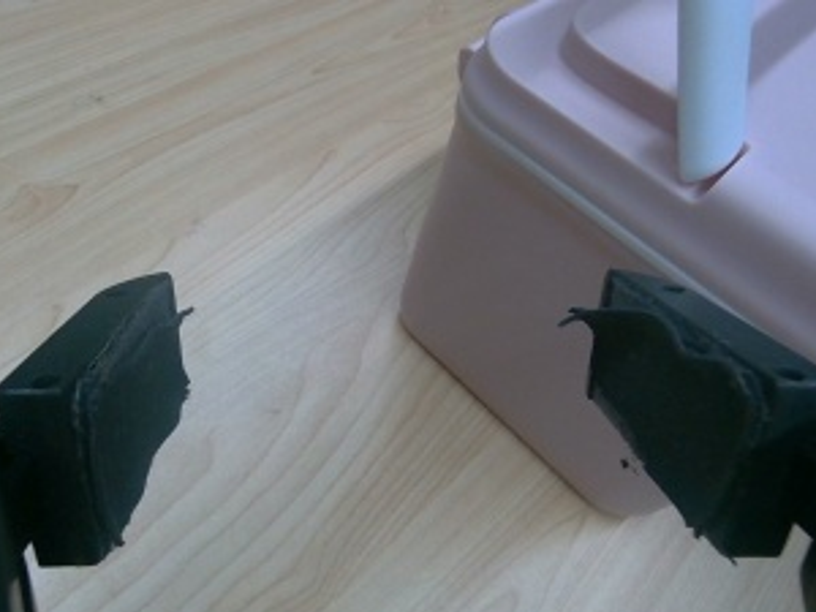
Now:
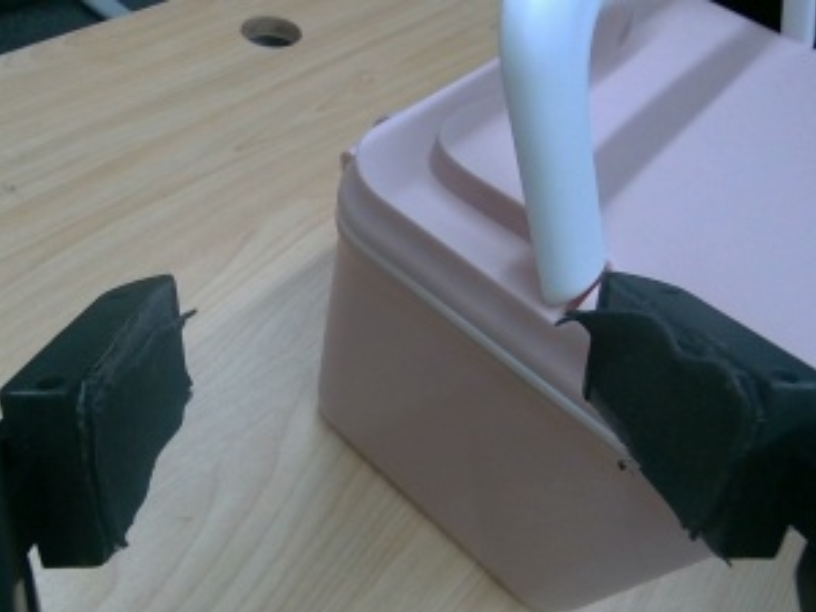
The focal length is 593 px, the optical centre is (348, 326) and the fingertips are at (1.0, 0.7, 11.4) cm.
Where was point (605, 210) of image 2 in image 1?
[751, 88]
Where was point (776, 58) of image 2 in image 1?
out of view
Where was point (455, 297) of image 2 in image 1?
[582, 180]
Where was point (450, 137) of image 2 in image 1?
[586, 22]
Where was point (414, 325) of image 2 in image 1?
[529, 215]
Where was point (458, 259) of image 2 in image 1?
[591, 139]
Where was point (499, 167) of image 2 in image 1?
[636, 49]
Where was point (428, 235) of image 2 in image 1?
[560, 115]
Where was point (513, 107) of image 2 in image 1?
out of view
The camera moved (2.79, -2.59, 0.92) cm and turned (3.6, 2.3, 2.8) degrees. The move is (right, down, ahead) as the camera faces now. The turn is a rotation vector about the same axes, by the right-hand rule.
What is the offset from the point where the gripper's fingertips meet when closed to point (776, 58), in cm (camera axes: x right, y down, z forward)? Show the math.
In image 1: out of view, so can't triangulate
Estimated depth: about 23.0 cm
Right of the camera: about 16.8 cm
Down from the camera: about -10.6 cm
Offset = (right, down, depth) - fingertips = (16.8, -10.6, 23.0) - (1.0, 0.7, 11.4) = (15.8, -11.3, 11.6) cm
Between the fingers? no
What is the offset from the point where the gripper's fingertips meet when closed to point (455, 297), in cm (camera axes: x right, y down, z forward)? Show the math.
In image 1: (582, 180)
Lens distortion: small
With the camera's turn undone = (582, 180) rotated by (-3.6, -2.3, -2.8) degrees = (546, 210)
Shift in x = 546 - 455 = 91 px
Pixels from centre = 546 - 348 = 198 px
Depth = (focal length * move right - pixels from centre * move ahead) / shift = (593 * 2.79 - 198 * 0.92) / 91 = (1654.47 - 182.16) / 91 = 1472.31 / 91 = 16.2 cm
Right of the camera = (x - centre x) * depth / focal length = (455 - 348) * 16.2 / 593 = 2.9 cm
Down from the camera = (y - centre y) * depth / focal length = (297 - 326) * 16.2 / 593 = -0.8 cm
Offset = (right, down, depth) - fingertips = (2.9, -0.8, 16.2) - (1.0, 0.7, 11.4) = (1.9, -1.5, 4.8) cm
Between the fingers? no
